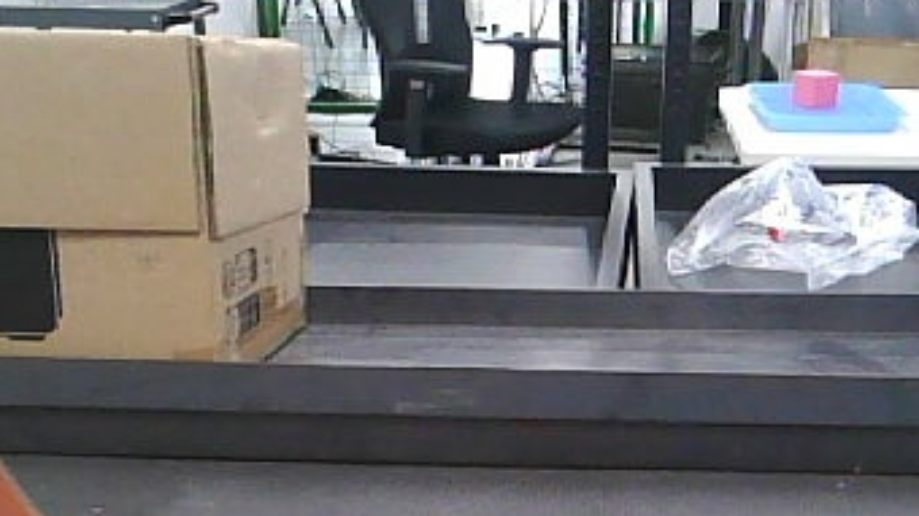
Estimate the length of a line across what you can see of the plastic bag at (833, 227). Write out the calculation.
Physical size ≈ 26.9 cm
Edge pixels: (698, 212), (918, 238)
Size in the image = √((918 − 698)² + (238 − 212)²) = 222 px
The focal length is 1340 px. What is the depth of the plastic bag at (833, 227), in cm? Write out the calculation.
Depth = focal length × physical size ÷ size in the image = 1340 × 26.9 ÷ 222 = 162.4 cm
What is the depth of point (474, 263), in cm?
156.1
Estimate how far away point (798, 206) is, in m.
1.659
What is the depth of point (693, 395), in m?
0.920
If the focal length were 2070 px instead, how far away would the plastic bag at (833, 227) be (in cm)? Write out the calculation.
Depth = focal length × physical size ÷ size in the image = 2070 × 26.9 ÷ 222 = 250.8 cm
